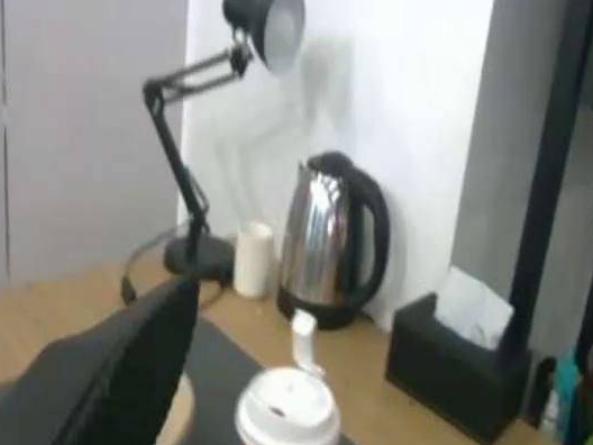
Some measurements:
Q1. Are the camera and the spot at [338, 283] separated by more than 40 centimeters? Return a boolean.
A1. True

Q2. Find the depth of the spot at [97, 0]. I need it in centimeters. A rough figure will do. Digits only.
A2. 138

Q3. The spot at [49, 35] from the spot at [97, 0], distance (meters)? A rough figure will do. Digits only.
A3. 0.12

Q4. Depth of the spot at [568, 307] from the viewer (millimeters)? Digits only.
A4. 1342

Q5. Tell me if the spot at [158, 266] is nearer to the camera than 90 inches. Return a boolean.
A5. True

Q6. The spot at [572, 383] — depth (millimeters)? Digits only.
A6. 1091

